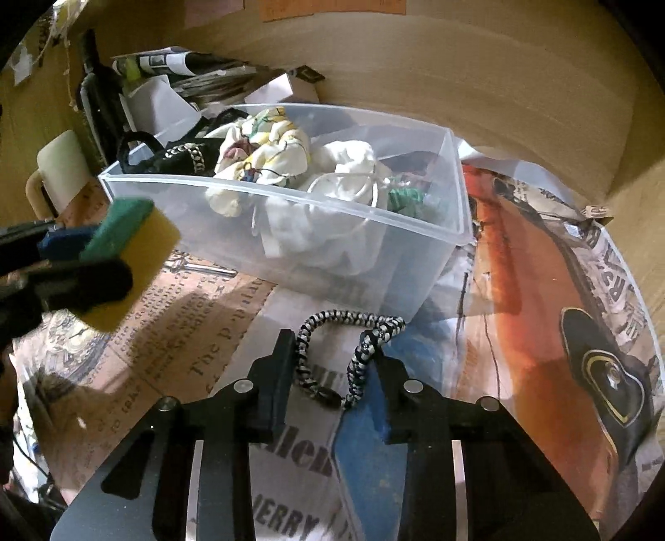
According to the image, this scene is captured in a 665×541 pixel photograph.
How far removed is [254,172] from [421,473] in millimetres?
129

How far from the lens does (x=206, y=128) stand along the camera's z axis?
170mm

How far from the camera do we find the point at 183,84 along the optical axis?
0.654 ft

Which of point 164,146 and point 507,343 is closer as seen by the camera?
point 507,343

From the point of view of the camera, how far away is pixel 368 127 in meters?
0.192

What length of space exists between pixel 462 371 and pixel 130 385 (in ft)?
0.558

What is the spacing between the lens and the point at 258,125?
0.419 feet

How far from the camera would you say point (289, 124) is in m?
0.124

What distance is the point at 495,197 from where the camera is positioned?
8.97 inches

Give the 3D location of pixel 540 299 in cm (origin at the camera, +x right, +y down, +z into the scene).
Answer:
(14.9, 1.6, 13.3)

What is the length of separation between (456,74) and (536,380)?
0.925ft

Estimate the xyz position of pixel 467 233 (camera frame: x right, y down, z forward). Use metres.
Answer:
(0.049, -0.015, 0.079)

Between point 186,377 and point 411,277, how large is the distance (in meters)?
0.113

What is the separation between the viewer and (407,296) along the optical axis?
4.44 inches

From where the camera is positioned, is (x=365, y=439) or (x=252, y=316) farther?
(x=252, y=316)

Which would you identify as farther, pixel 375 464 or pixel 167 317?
pixel 167 317

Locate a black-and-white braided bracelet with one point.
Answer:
(353, 333)

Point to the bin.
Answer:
(416,233)

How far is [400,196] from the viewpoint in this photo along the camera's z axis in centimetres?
15.9
